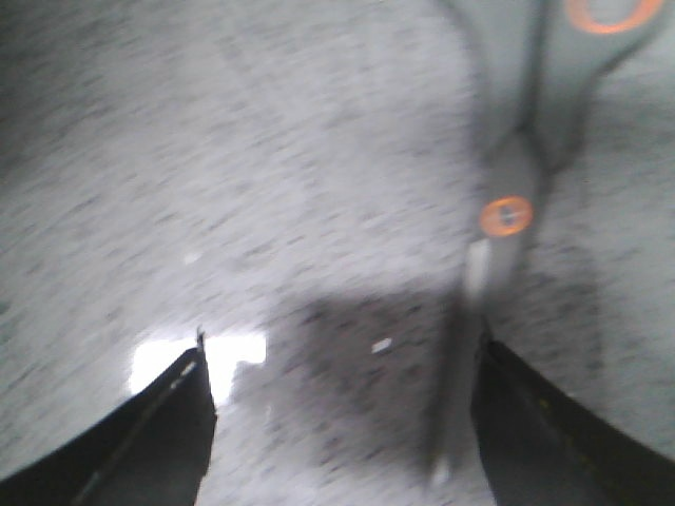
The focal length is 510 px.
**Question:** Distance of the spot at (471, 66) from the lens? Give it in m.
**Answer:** Approx. 0.164 metres

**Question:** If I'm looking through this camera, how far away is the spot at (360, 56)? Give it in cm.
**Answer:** Approx. 16.8 centimetres

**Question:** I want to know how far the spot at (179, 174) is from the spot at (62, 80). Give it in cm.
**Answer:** Approx. 5.3 centimetres

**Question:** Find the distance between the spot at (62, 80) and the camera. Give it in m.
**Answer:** Approx. 0.177 metres

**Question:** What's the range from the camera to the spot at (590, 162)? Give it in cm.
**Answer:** Approx. 15.9 centimetres

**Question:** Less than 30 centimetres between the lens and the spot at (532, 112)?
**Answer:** Yes

